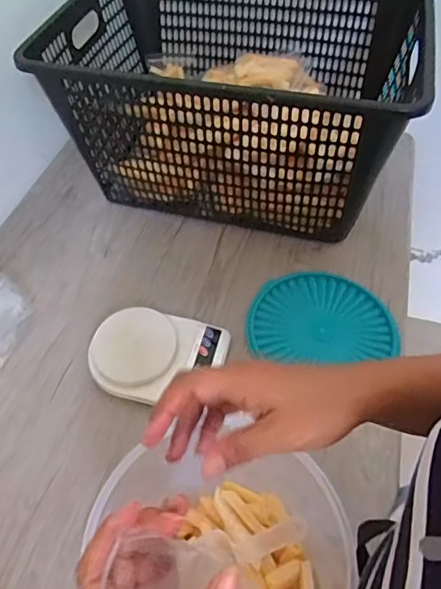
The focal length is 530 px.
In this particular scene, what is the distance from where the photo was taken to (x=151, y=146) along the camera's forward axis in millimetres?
741

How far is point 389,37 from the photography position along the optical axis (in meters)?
0.88

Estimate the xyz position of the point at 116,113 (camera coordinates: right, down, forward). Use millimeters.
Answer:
(-146, -253, 701)

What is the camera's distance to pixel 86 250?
2.794 feet

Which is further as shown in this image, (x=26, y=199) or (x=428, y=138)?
(x=428, y=138)

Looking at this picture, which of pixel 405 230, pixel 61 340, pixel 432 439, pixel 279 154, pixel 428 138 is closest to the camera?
pixel 432 439

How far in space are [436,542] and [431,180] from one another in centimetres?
100.5

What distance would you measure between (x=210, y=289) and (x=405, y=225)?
1.149ft

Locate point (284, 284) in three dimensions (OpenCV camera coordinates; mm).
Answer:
(97, -18, 812)

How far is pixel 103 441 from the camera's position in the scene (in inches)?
27.15

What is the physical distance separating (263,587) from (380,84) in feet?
2.67

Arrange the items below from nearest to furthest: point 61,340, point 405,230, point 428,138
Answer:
point 61,340
point 405,230
point 428,138

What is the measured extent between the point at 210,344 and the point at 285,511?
0.24m

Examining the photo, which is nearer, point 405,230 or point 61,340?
point 61,340

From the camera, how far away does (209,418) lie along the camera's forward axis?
0.41m

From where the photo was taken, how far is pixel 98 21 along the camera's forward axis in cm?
84.2

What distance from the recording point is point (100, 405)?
71.9 centimetres

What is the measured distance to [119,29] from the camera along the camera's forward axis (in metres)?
0.89

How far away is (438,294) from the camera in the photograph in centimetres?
139.7

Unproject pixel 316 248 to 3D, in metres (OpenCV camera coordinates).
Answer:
(0.157, -0.078, 0.860)

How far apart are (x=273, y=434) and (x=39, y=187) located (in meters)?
0.75

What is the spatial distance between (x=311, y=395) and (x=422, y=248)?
1061mm

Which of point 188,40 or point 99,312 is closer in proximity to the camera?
point 99,312
